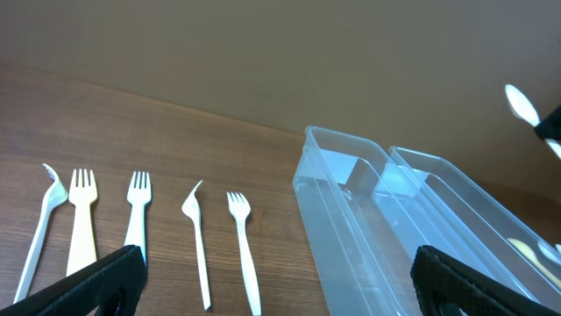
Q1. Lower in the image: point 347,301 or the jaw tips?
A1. Point 347,301

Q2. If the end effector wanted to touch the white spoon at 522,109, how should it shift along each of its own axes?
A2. Right 0.296m / down 0.025m / forward 0.265m

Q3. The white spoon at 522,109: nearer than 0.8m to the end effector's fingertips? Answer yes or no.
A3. Yes

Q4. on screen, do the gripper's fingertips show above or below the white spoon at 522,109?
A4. Below

